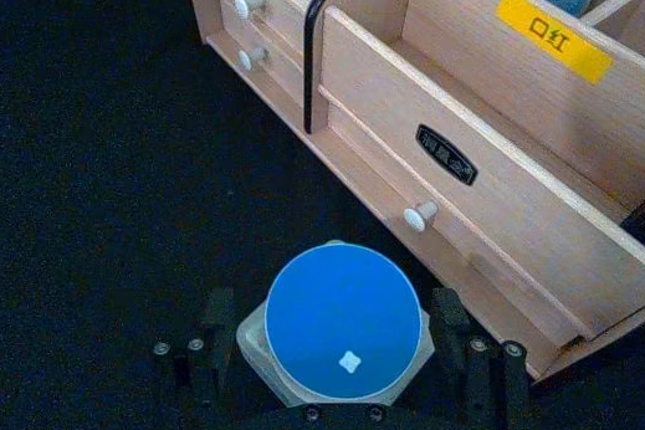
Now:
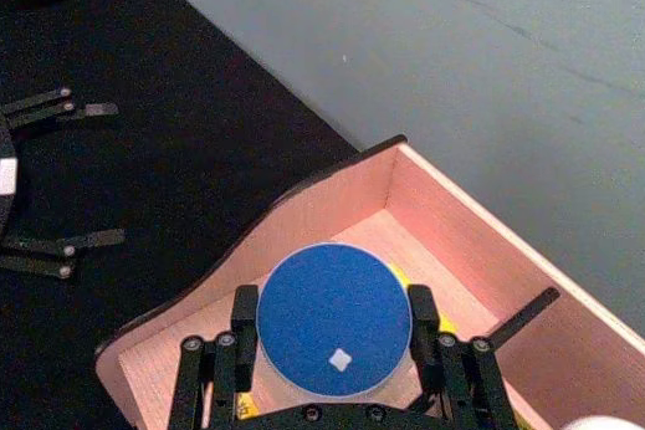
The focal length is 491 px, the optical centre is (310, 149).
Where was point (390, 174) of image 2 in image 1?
out of view
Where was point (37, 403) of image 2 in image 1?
[115, 34]
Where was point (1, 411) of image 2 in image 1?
[85, 40]
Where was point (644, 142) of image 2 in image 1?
out of view
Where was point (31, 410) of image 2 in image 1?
[111, 38]
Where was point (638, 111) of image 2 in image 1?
out of view
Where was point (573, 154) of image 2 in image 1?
out of view
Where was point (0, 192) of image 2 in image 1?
out of view
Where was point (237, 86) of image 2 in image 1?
out of view
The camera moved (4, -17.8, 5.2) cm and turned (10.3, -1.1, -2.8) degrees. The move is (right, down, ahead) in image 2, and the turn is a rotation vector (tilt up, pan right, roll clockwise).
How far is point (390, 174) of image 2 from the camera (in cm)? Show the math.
Same point in image 1: out of view, so can't triangulate
Depth by eye ~ 28.6 cm
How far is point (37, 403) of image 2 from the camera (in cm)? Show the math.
Same point in image 1: (115, 34)
Lens distortion: small
With the camera's turn undone = (115, 34) rotated by (-10.3, 1.1, 2.8) degrees = (134, 116)
Parallax in y = 116 - 403 = -287 px
Pixels from centre = 116 - 149 = -33 px
Depth = (focal length * move down - pixels from centre * move ahead) / parallax = (491 * (-17.8) - (-33) * 5.2) / (-287) = (-8739.8 - (-171.6)) / (-287) = -8568.2 / (-287) = 29.9 cm
